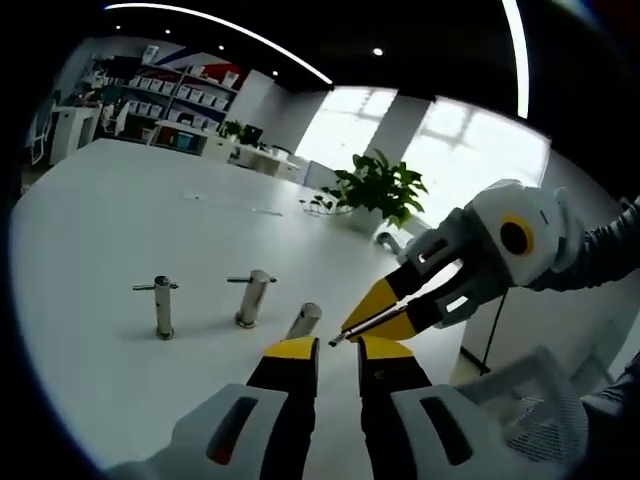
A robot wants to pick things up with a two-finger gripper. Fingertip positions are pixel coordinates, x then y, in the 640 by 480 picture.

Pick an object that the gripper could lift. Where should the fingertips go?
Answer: [[213, 284], [281, 309]]

